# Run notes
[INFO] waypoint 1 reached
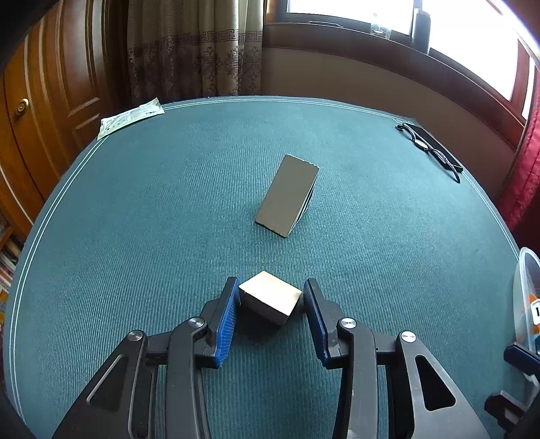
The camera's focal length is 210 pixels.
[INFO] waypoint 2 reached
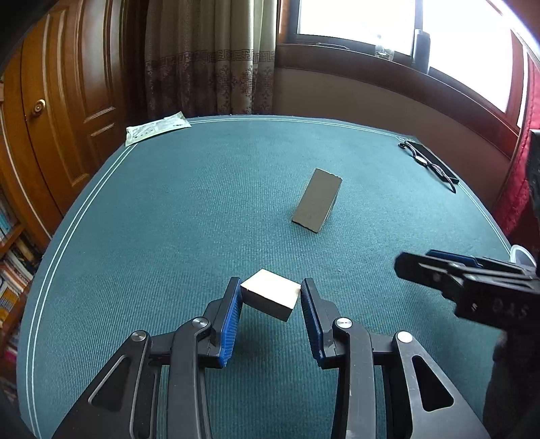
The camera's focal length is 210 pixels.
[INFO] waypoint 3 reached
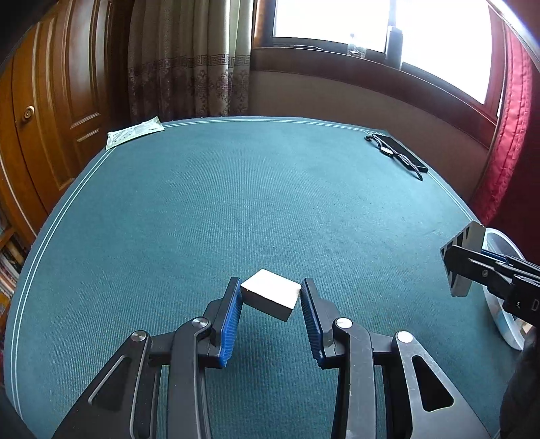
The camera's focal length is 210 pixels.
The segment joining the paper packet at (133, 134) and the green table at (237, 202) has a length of 13.9 inches.
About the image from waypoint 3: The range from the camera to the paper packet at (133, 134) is 14.2 inches.
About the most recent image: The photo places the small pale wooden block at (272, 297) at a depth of 3.9 inches.
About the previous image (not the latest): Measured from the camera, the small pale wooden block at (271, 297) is 3.9 inches away.
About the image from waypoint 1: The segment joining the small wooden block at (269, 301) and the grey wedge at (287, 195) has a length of 3.1 inches.
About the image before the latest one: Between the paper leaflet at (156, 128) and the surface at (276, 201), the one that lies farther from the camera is the paper leaflet at (156, 128).
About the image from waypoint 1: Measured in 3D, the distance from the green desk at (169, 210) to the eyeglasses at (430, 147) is 17.4 inches.
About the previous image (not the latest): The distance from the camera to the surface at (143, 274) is 5.8 inches.
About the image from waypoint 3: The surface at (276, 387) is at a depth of 4.1 inches.
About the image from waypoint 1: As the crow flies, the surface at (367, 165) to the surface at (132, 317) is 11.1 inches.
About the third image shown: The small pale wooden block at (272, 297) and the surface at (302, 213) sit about 5.4 inches from each other.
